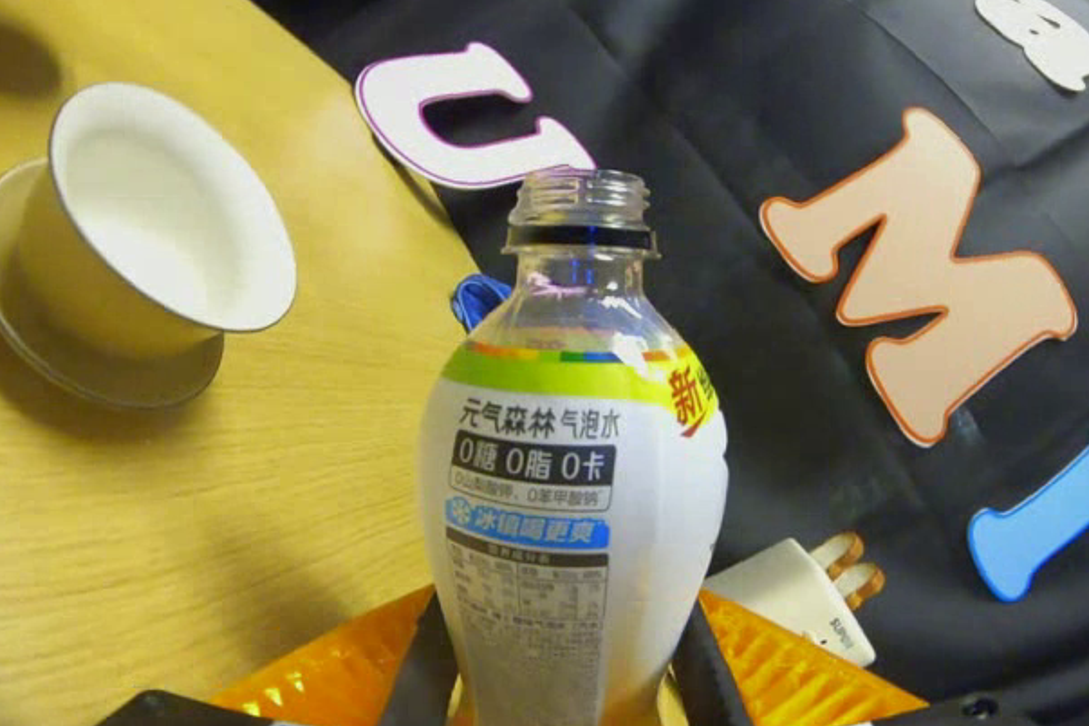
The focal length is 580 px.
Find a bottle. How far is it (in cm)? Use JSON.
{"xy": [573, 468], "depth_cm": 9.1}
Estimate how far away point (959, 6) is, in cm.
67.5
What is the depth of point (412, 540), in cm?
29.3
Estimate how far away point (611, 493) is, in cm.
9.2
